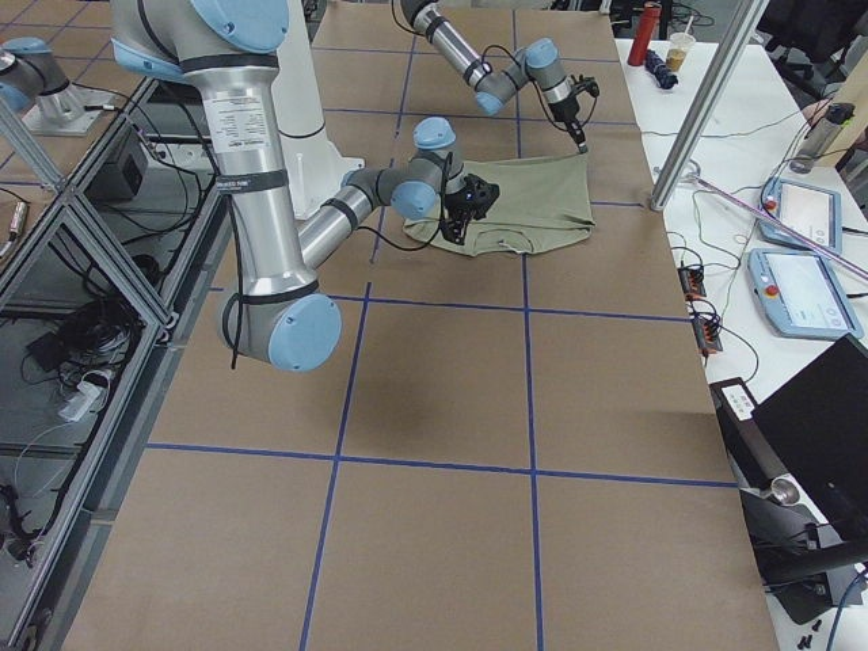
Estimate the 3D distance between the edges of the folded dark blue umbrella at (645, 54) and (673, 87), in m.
0.212
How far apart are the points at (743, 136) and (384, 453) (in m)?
1.736
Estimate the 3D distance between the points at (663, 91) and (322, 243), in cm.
170.9
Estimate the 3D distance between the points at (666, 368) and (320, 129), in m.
1.026
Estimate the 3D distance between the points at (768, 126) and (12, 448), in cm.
297.3
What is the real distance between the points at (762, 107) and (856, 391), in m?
1.590
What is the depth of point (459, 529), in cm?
94.3
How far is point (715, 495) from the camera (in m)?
0.977
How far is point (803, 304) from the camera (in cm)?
134.2
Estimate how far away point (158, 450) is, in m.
1.028
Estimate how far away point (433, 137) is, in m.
0.944
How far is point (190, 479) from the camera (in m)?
0.997
